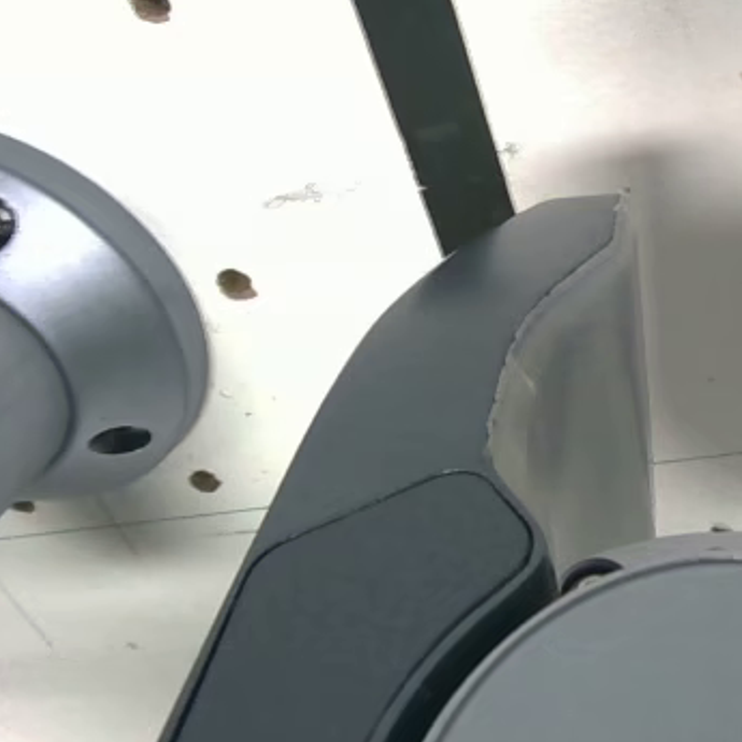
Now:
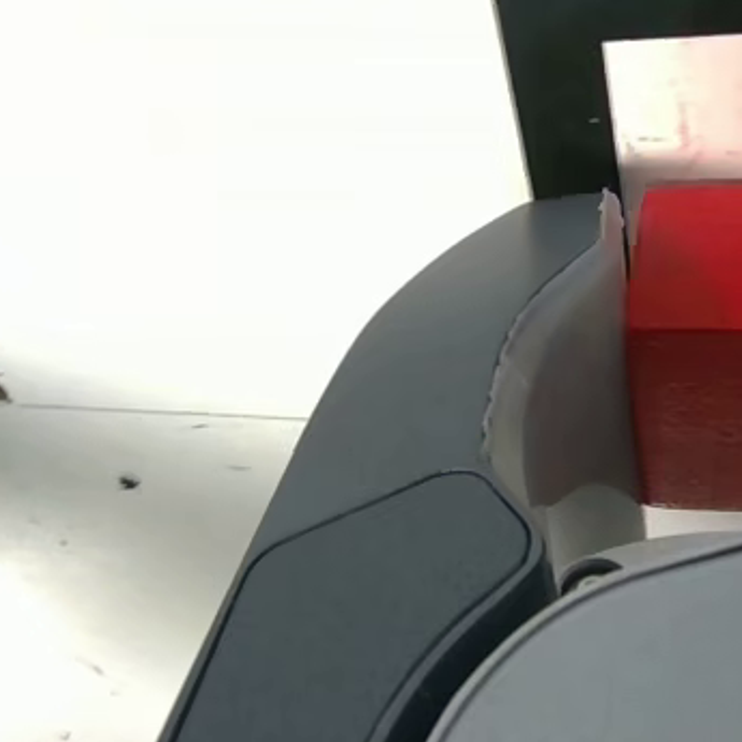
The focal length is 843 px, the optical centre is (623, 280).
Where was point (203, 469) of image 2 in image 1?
out of view
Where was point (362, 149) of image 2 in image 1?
out of view
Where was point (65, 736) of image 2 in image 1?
out of view
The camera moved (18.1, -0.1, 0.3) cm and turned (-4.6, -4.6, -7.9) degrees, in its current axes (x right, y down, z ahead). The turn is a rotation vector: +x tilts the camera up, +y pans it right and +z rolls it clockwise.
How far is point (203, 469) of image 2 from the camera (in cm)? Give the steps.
Same point in image 1: out of view, so can't triangulate
Depth by eye ≈ 23.2 cm
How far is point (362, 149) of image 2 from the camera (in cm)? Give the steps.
Same point in image 1: out of view, so can't triangulate
Depth by eye ≈ 16.3 cm
